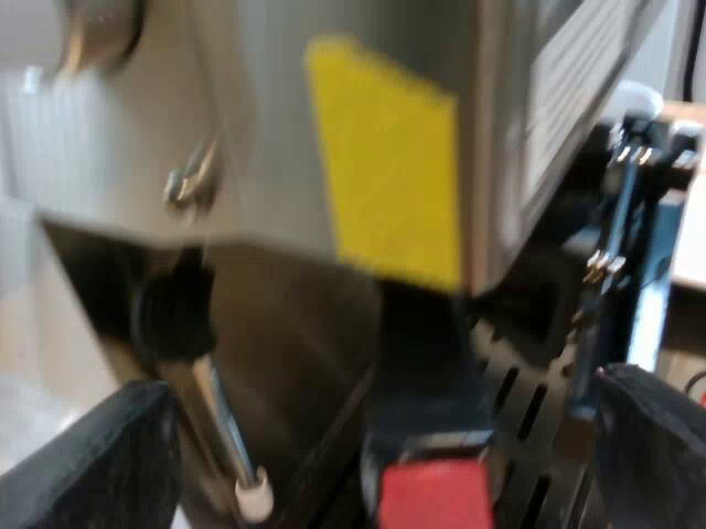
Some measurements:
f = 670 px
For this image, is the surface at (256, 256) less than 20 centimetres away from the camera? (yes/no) No
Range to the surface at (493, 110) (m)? 0.103 metres.
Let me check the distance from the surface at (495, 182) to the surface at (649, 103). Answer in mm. approx 400 millimetres
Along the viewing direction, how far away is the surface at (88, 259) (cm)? Its depth is about 18.5 centimetres.
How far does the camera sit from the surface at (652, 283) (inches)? 7.6 inches.
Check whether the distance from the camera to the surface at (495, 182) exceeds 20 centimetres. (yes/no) No
